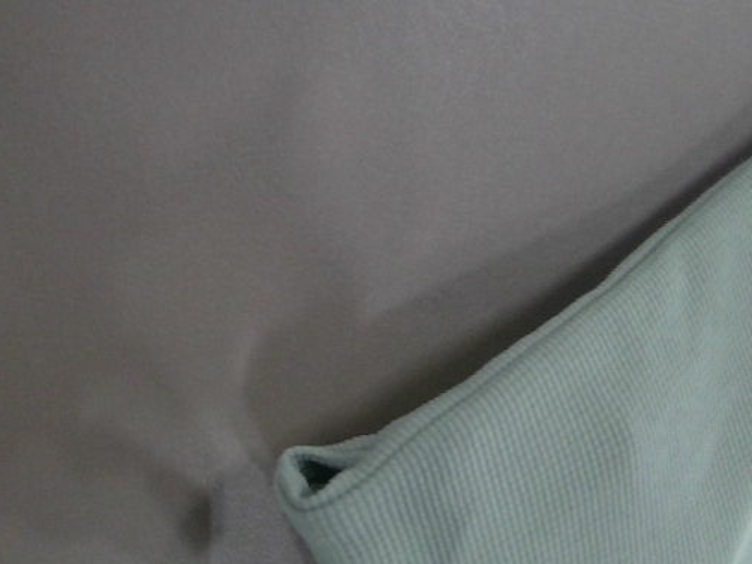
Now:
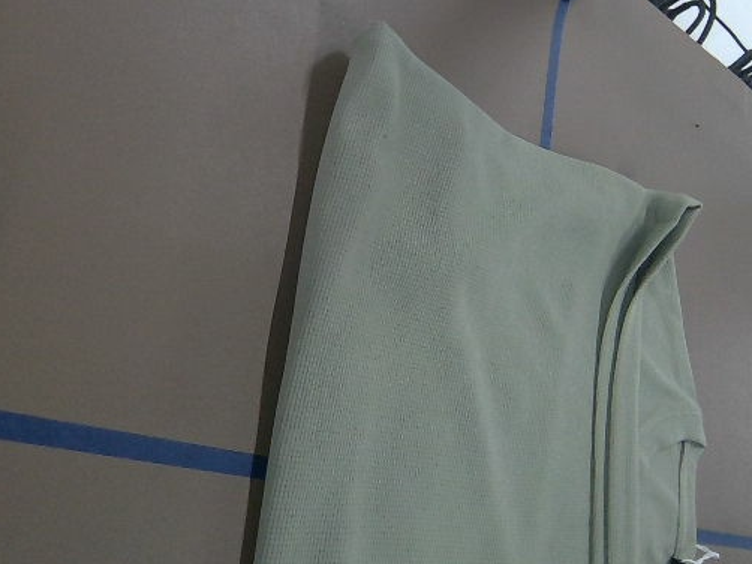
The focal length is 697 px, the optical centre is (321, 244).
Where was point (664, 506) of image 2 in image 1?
out of view
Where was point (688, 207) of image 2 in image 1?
out of view
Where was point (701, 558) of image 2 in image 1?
out of view
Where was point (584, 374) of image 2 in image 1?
out of view
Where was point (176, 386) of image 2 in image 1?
out of view
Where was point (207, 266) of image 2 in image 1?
out of view
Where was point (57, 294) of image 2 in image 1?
out of view
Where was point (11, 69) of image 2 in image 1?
out of view
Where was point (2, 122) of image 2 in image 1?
out of view
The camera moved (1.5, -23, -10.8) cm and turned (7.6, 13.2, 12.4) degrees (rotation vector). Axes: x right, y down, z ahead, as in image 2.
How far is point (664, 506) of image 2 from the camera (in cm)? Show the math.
Same point in image 1: out of view, so can't triangulate
Depth: about 48.1 cm
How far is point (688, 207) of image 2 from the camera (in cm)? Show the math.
Same point in image 1: out of view, so can't triangulate
Depth: about 51.8 cm
